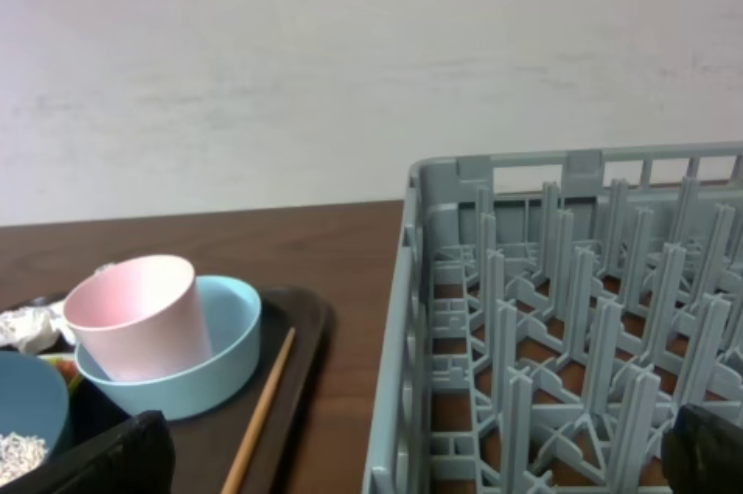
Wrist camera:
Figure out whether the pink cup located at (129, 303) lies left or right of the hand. I'd say left.
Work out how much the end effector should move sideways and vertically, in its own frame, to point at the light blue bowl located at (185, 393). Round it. The gripper should go 14cm left and 13cm down.
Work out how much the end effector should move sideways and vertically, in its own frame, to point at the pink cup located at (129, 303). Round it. Move the gripper 18cm left and 8cm down.
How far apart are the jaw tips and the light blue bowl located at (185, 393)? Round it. 26cm from the fingertips.
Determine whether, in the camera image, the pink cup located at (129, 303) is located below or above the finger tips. The pink cup located at (129, 303) appears above the finger tips in the camera image.
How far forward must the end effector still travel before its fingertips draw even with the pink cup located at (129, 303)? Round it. 21cm more.
